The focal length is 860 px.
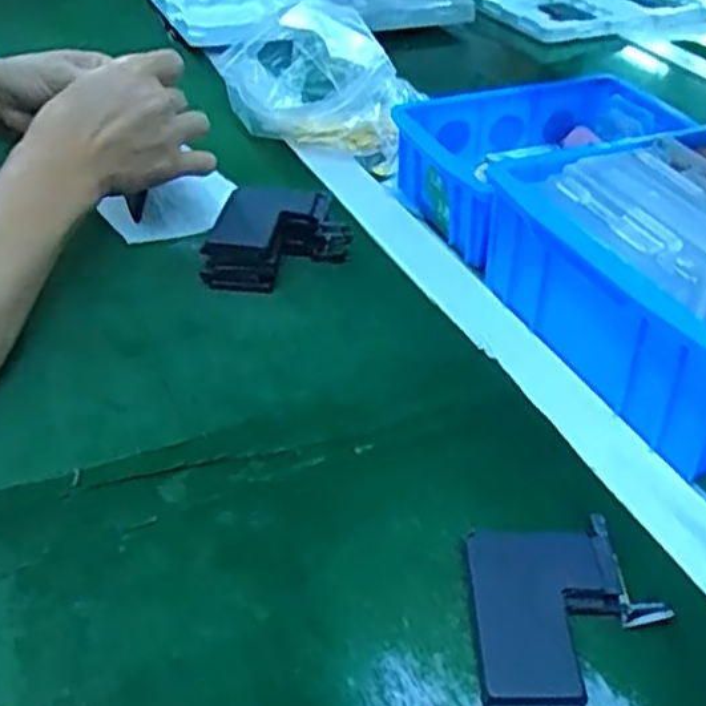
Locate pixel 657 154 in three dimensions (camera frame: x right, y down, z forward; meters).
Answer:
(0.188, -0.122, 0.522)

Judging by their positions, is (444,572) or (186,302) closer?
(444,572)

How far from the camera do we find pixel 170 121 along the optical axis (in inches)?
20.65

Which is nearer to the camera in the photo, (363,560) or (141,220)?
(363,560)

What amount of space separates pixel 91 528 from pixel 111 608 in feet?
0.14

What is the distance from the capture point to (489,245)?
52.9 centimetres

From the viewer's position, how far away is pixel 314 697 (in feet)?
1.06

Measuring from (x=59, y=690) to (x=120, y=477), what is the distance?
0.10m

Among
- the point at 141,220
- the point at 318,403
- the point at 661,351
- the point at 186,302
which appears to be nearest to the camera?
the point at 661,351

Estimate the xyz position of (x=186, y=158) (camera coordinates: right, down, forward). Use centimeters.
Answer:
(-10.2, -12.0, 53.7)

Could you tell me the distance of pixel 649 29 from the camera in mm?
1004

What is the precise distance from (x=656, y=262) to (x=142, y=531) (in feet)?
0.95

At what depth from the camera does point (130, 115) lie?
512mm

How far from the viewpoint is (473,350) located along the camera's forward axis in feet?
1.59

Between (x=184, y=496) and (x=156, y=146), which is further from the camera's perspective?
(x=156, y=146)

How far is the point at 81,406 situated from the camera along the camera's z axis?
1.450 feet

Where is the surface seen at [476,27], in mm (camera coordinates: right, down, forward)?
(142, -373, 977)

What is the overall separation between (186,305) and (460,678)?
27.6 cm

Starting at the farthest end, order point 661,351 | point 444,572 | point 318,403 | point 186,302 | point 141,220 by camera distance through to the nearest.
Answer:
point 141,220 > point 186,302 > point 318,403 > point 661,351 > point 444,572

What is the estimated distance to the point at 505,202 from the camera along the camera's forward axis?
508 millimetres

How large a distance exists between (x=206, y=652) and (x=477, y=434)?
17.1cm

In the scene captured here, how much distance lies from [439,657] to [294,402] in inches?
6.29

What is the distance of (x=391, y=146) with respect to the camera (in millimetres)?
674
